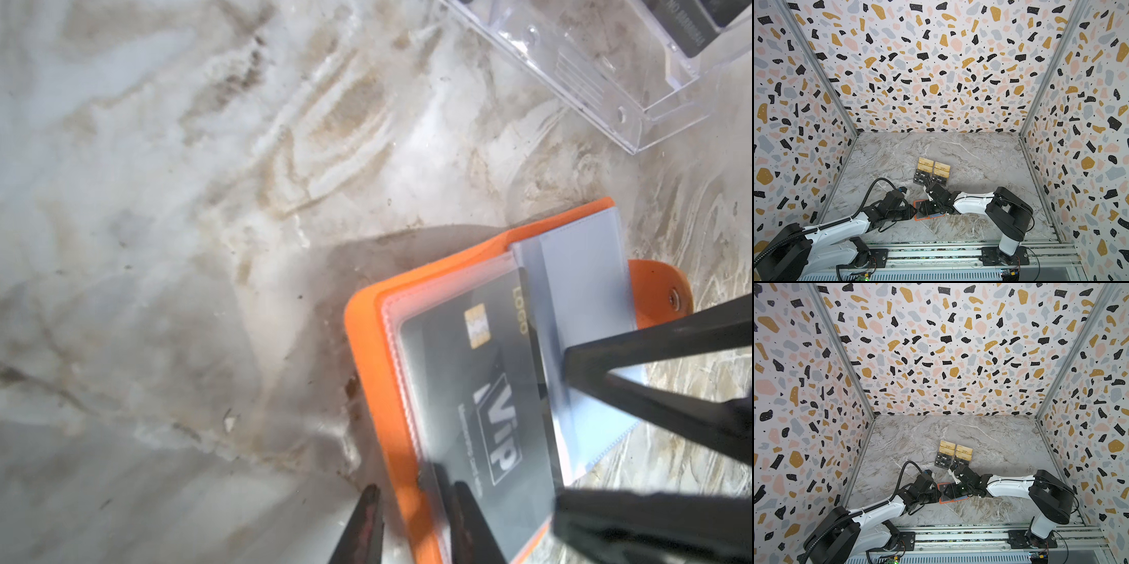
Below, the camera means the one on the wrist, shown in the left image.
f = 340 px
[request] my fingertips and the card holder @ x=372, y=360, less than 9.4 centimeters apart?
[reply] Yes
